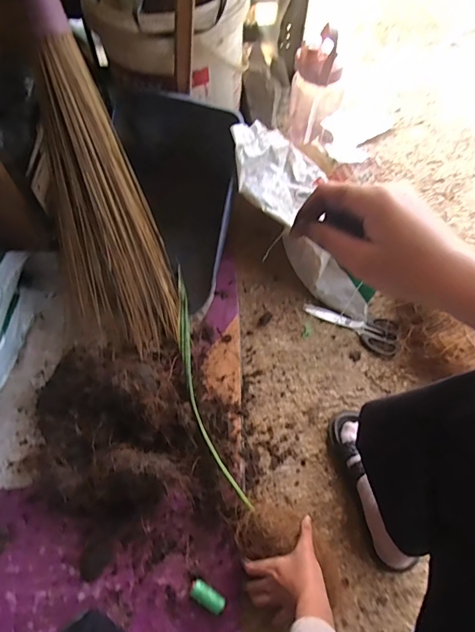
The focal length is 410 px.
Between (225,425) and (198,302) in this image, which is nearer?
(225,425)

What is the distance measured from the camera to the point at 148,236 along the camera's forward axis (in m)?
0.747

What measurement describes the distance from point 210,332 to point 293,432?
252 mm

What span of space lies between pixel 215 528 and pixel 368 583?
0.256m

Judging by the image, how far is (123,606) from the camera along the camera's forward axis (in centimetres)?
63.4

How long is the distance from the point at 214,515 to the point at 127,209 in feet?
1.737

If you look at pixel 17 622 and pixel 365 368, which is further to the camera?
pixel 365 368

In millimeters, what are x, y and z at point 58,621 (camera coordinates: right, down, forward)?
(-270, 460, 623)

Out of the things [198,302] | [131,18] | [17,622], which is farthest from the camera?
[198,302]

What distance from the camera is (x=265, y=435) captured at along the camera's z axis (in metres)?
0.754

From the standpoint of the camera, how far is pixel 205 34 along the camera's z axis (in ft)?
2.348

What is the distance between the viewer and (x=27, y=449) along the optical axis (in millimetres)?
724

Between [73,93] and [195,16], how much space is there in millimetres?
244

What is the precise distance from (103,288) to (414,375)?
0.608 meters

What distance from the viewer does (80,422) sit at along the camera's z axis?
2.308ft

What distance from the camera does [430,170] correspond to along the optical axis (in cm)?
104.5

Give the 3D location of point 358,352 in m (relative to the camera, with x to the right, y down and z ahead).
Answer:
(0.240, 0.072, 0.823)

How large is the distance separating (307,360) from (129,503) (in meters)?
0.406

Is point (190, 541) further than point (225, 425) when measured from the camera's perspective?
No

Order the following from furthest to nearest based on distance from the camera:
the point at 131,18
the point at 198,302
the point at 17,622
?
the point at 198,302, the point at 131,18, the point at 17,622

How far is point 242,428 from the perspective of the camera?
0.754m

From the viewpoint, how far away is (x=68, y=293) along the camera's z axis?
0.849 m

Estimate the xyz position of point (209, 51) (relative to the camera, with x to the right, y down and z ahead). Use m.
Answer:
(-0.051, -0.478, 0.749)
